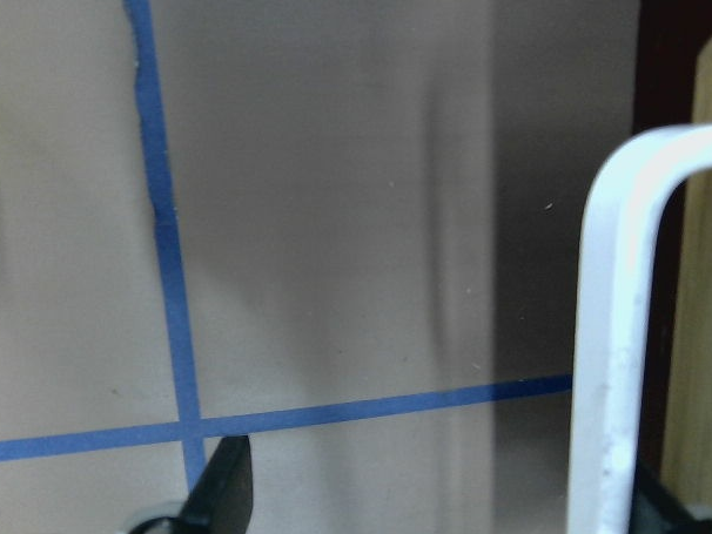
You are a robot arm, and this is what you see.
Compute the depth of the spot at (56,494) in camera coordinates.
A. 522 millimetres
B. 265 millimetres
B. 265 millimetres
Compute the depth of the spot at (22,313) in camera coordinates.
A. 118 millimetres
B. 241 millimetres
B. 241 millimetres
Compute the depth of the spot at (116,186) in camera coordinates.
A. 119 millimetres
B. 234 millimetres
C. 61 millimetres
B. 234 millimetres
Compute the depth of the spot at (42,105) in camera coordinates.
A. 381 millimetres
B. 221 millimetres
B. 221 millimetres
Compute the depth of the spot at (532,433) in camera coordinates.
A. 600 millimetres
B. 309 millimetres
B. 309 millimetres
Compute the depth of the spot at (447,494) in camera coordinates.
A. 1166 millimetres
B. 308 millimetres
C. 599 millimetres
B. 308 millimetres
